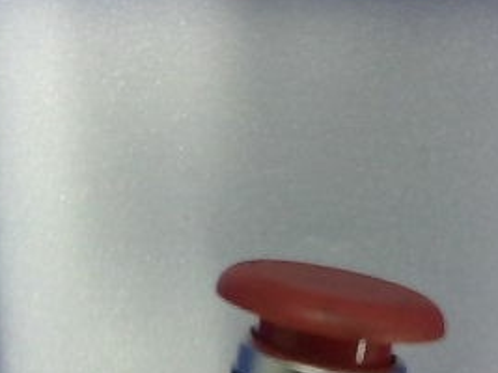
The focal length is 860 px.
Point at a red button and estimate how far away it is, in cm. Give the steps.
Location: (327, 317)
Edge pixels: (219, 292), (430, 341)
Size in the image = sqrt((430 - 219)^2 + (341 - 292)^2) = 217 px
Actual size: about 3.8 cm
Distance from the camera = focal length * actual size / size in the image = 860 * 3.8 / 217 = 15.1 cm
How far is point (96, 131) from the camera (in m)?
0.252
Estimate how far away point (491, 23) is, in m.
0.249
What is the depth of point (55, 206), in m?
0.254
